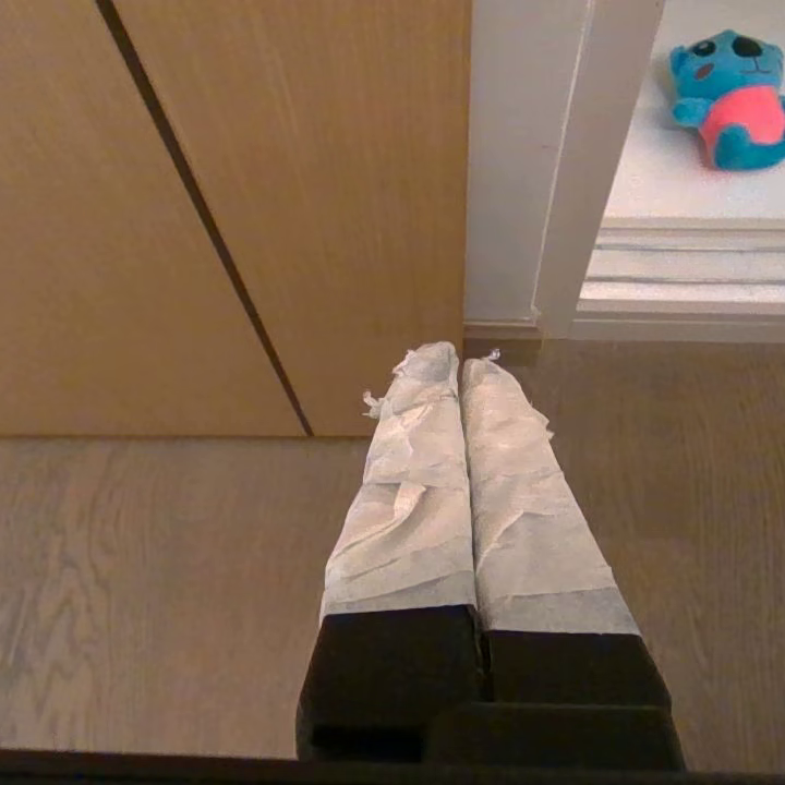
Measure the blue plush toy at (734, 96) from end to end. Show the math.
Real size ≈ 15.2 cm
Edge pixels: (701, 41), (775, 163)
Size in the image = √((775 − 701)² + (163 − 41)²) = 143 px
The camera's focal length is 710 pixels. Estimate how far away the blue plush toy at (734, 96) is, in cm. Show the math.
Depth = focal length × real size ÷ size in the image = 710 × 15.2 ÷ 143 = 75.5 cm
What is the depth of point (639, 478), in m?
0.70
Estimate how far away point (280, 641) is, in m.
0.67
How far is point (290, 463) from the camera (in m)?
0.73
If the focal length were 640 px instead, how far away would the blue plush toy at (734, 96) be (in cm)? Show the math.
Depth = focal length × real size ÷ size in the image = 640 × 15.2 ÷ 143 = 68.0 cm
